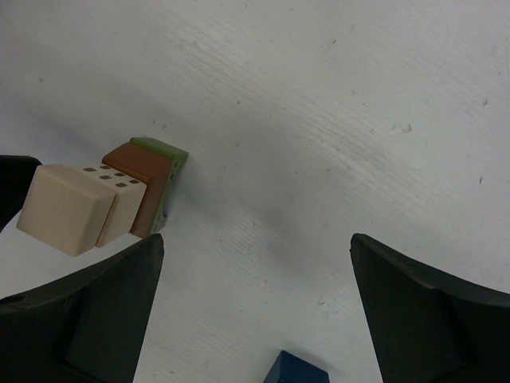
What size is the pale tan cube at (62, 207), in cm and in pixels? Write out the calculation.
Physical size ≈ 3.2 cm
Edge pixels: (28, 193), (103, 225)
Apparent size = √((103 − 28)² + (225 − 193)²) = 82 px
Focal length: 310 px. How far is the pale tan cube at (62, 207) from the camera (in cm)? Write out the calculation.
Distance = focal length × physical size / apparent size = 310 × 3.2 / 82 = 12.1 cm
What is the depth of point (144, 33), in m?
0.208
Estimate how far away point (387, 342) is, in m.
0.108
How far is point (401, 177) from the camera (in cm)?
20.7
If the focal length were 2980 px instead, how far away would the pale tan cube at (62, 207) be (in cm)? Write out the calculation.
Distance = focal length × physical size / apparent size = 2980 × 3.2 / 82 = 116.3 cm
